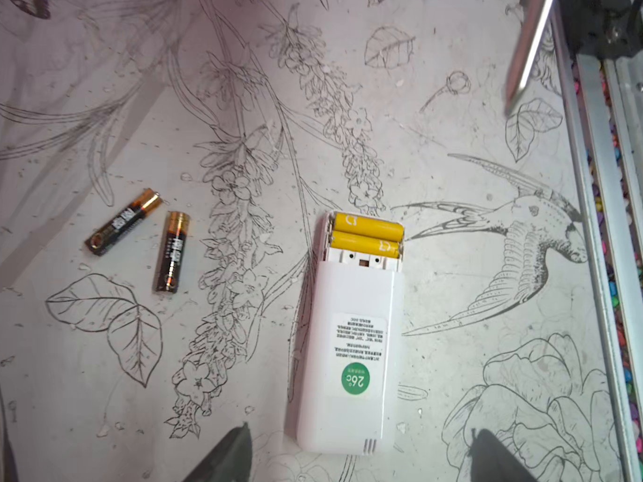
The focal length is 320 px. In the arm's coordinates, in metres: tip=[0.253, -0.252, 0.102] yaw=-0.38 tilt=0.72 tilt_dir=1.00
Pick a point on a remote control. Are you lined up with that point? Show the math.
Remote control: at (351, 353)
Where the gripper would land if lowered straight down: (331, 407)
Error right in the picture: about 0.010 m
Error up in the picture: about 0.026 m
Picture right, in the arm's axes = (cos(yaw), sin(yaw)) = (cos(-0.38), sin(-0.38)) = (0.929, -0.371)
Picture up, in the arm's axes = (-sin(yaw), cos(yaw)) = (0.371, 0.929)
Move = error right * picture right + error up * picture up = 0.010 * (0.929, -0.371) + 0.026 * (0.371, 0.929) = (0.019, 0.020) m
Goal = tip + move = (0.253, -0.252) + (0.019, 0.020) = (0.272, -0.232) m
Length of the move = sqrt(0.019^2 + 0.020^2) = 0.028 m
Lined up (within 0.02 m)? 0.028 >= 0.02, so no
